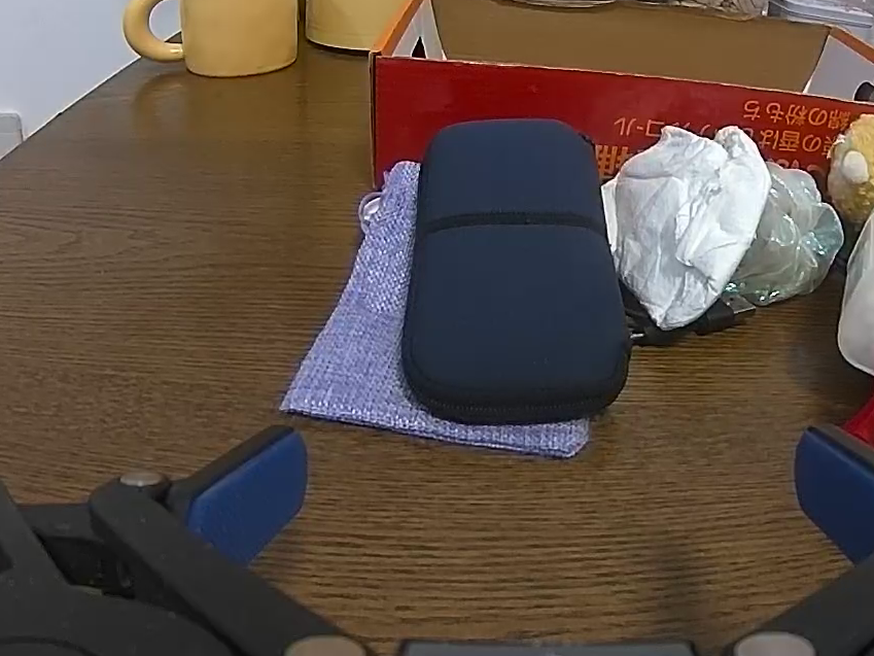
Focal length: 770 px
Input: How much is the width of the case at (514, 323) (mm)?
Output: 70 mm
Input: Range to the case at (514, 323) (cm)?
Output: 24.5 cm
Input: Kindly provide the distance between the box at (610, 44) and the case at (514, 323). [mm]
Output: 382 mm
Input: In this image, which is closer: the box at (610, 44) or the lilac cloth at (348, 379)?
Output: The lilac cloth
